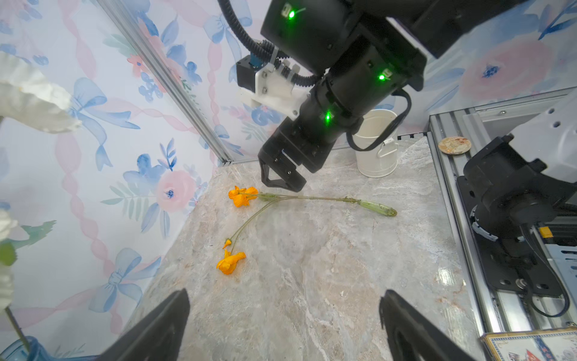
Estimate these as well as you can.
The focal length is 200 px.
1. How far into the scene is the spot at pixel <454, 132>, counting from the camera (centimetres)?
Maybe 48.1 centimetres.
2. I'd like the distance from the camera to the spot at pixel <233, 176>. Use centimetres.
The camera is 73.6 centimetres from the spot at pixel <233, 176>.
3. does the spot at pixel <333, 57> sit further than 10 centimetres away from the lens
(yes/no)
Yes.
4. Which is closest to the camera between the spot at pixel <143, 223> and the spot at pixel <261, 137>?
The spot at pixel <143, 223> is the nearer one.
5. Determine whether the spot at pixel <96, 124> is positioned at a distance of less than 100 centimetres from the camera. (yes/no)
Yes.
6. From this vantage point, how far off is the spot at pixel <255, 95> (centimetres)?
It's roughly 23.9 centimetres from the lens.
